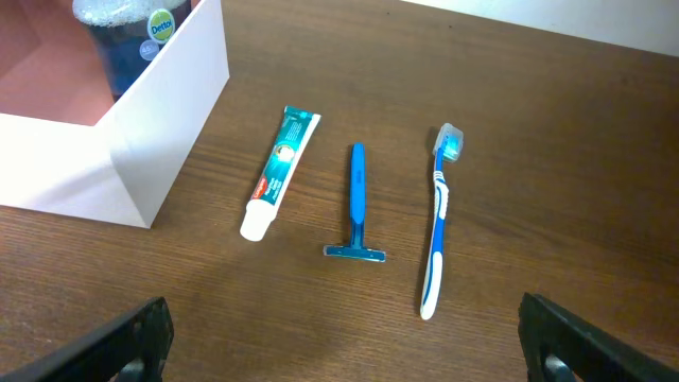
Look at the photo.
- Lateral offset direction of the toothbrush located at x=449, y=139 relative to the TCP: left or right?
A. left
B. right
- B
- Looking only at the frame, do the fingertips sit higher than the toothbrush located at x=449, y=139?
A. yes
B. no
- B
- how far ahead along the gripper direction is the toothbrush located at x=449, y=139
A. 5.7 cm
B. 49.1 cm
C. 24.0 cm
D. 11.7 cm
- C
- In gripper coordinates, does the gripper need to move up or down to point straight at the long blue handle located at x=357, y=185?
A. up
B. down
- B
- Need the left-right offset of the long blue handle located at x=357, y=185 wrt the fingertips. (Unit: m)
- Right by 0.015 m
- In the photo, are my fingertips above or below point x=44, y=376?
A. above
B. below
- A
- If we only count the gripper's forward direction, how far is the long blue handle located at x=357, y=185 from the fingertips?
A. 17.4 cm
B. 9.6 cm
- A
